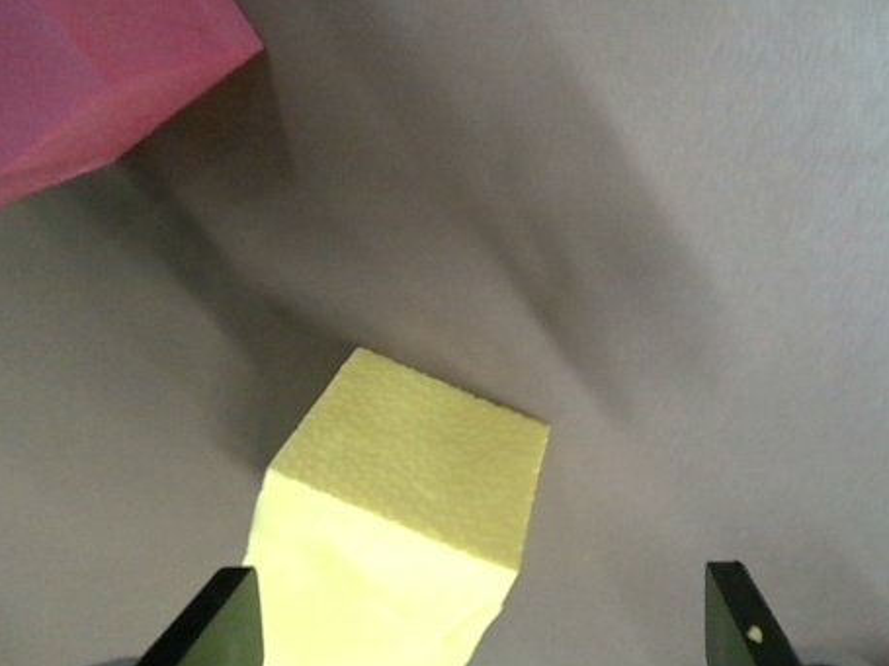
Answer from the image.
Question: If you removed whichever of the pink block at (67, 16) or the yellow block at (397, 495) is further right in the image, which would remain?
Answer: the pink block

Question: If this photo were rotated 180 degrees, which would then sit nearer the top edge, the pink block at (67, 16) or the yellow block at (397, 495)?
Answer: the yellow block

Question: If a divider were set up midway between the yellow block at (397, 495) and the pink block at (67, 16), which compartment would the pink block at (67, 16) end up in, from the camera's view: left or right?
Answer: left

